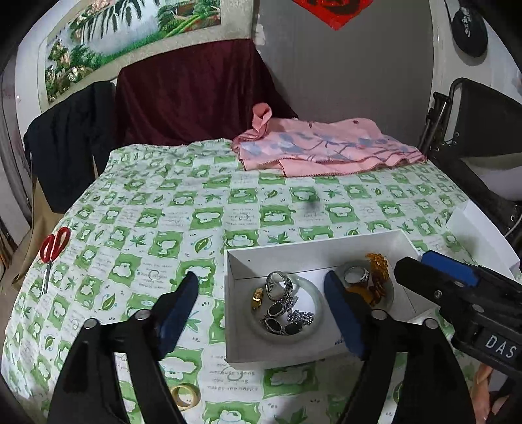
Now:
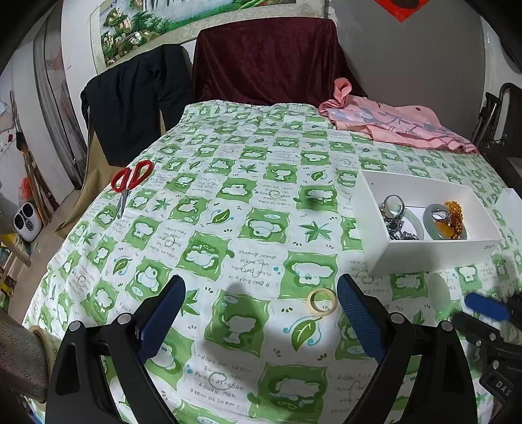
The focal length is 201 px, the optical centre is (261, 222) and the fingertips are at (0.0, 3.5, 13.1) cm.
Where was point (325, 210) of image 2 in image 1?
[199, 294]
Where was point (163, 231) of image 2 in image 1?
[71, 313]
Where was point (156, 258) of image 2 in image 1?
[68, 340]
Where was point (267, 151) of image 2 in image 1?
[161, 214]
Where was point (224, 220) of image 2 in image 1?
[110, 306]
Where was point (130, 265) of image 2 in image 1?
[54, 344]
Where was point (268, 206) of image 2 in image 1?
[146, 291]
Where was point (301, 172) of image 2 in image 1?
[185, 242]
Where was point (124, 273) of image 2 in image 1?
[52, 350]
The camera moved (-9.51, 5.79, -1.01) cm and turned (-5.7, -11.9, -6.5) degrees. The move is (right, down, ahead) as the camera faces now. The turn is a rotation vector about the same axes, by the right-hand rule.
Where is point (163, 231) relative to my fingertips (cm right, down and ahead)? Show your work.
Same point in image 1: (71, 313)
Lens distortion: too large to triangulate
Estimated depth: about 19.9 cm
Right of the camera: about -10.6 cm
Down from the camera: about 1.0 cm
Offset = (right, down, depth) - fingertips = (-10.6, 1.0, 19.9) - (0.0, 3.5, 13.1) = (-10.6, -2.5, 6.8) cm
If I closed now, would that point be between the fingertips? no
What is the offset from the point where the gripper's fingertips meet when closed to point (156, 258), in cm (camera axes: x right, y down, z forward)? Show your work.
Same point in image 1: (68, 340)
Lens distortion: too large to triangulate
Estimated depth: about 17.4 cm
Right of the camera: about -10.3 cm
Down from the camera: about 3.6 cm
Offset = (right, down, depth) - fingertips = (-10.3, 3.6, 17.4) - (0.0, 3.5, 13.1) = (-10.3, 0.1, 4.3) cm
If I closed now, would that point be between the fingertips? no
